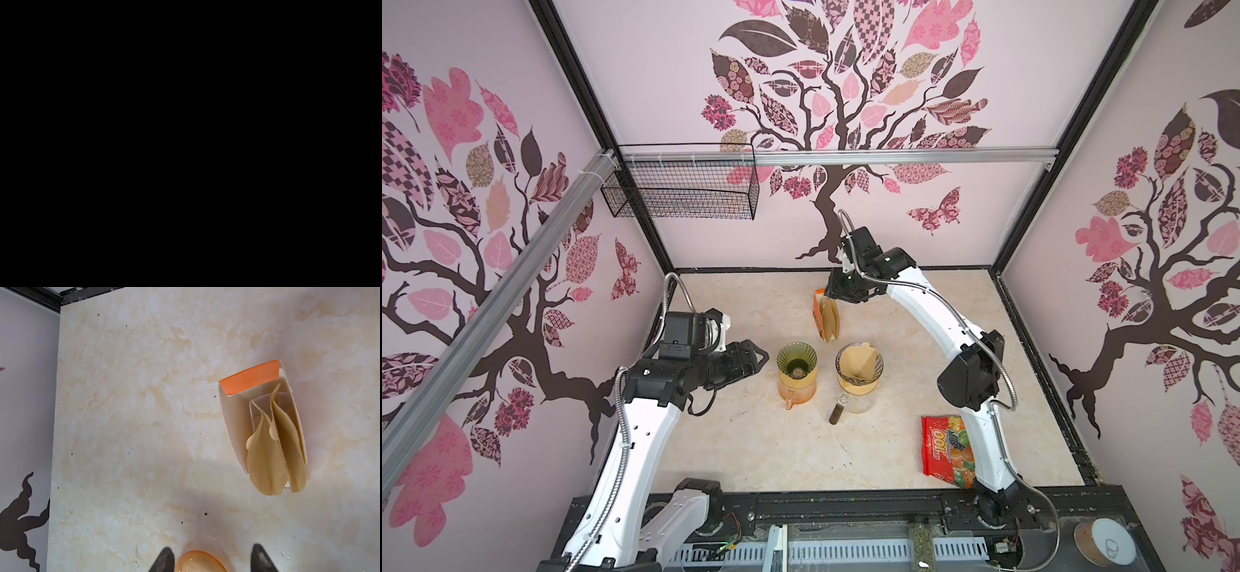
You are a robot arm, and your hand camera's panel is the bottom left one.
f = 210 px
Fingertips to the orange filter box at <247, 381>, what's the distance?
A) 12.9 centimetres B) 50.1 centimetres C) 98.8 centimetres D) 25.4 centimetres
A)
